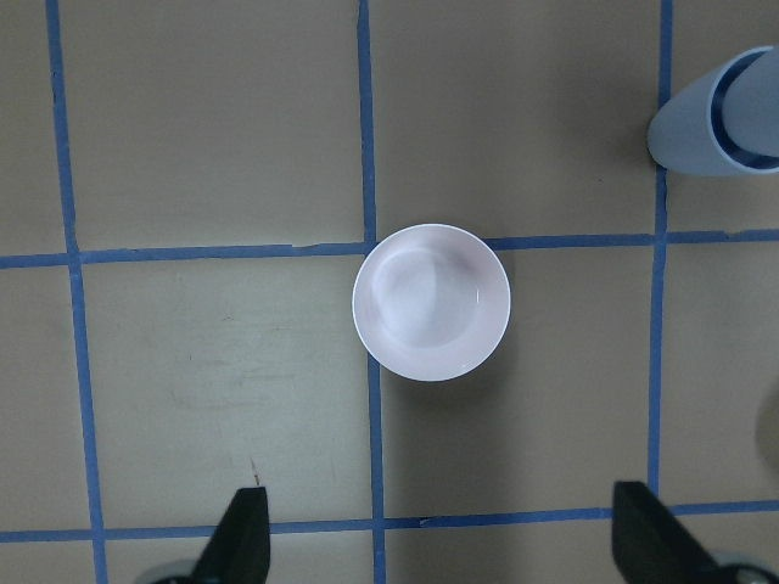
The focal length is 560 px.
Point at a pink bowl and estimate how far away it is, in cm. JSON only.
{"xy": [430, 302], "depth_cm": 46.6}
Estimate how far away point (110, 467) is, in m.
0.48
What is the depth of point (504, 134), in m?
0.46
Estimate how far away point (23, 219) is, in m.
0.45
